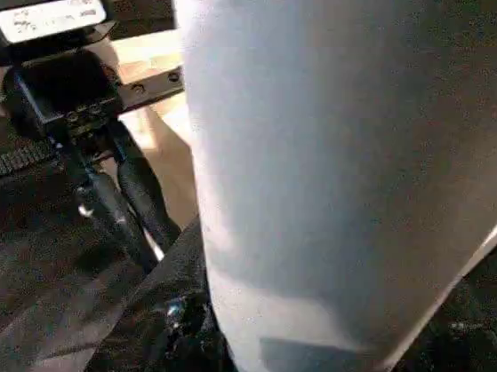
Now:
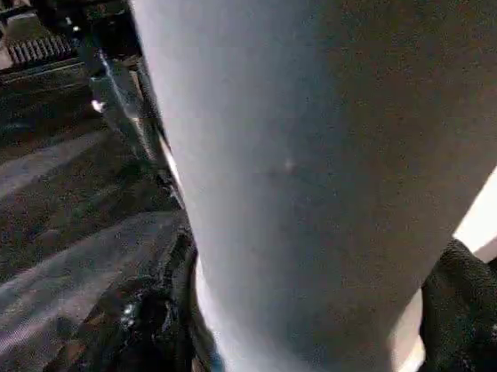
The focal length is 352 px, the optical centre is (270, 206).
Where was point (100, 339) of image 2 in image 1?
on the gripper
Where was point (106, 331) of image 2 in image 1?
on the gripper
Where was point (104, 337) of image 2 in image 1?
on the gripper
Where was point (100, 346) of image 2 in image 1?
on the gripper
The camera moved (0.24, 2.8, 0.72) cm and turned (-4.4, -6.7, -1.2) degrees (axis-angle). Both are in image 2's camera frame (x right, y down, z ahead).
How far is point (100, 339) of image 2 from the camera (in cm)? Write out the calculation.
In image 1: it moves with the camera, so can't triangulate
Depth by eye ≈ 7.0 cm
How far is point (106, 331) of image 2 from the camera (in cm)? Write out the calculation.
In image 1: it moves with the camera, so can't triangulate
Depth by eye ≈ 7.1 cm
